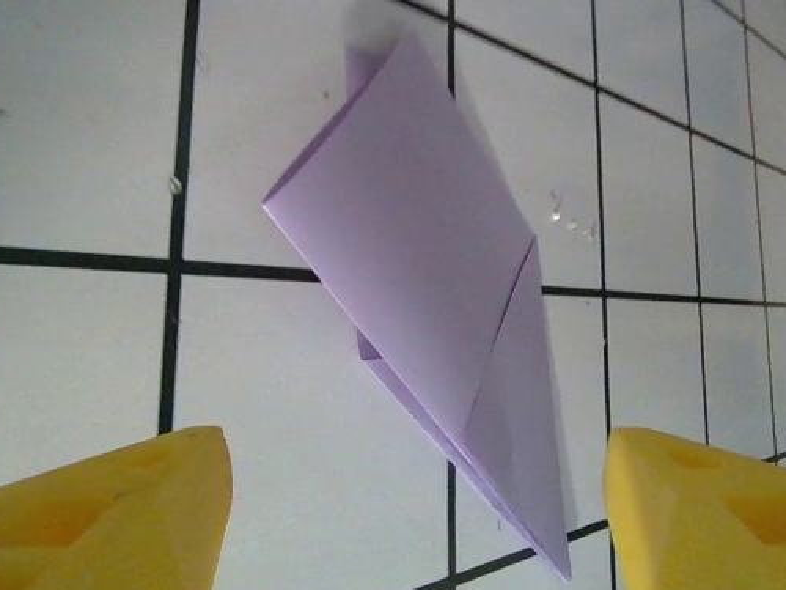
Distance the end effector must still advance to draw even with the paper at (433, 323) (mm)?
108 mm

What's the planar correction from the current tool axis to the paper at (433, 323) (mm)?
right by 7 mm / down by 51 mm

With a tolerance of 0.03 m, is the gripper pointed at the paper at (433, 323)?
no

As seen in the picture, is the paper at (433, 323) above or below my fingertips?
above

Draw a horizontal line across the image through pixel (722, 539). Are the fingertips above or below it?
above

